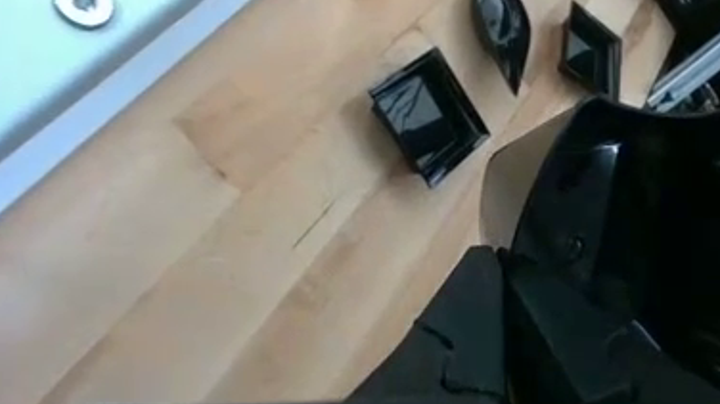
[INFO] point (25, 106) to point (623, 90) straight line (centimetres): 46
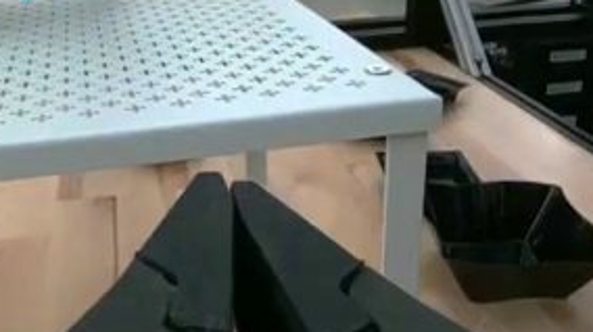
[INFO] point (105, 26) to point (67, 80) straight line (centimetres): 8
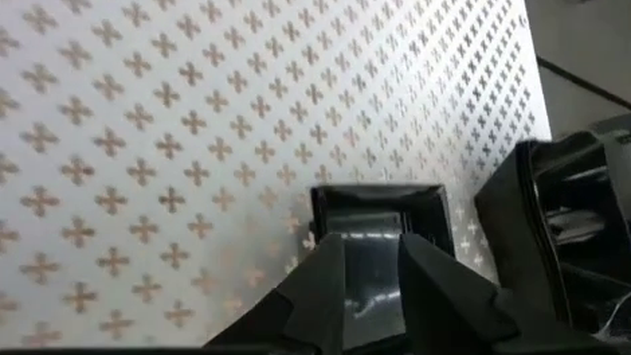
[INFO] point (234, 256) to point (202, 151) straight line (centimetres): 3
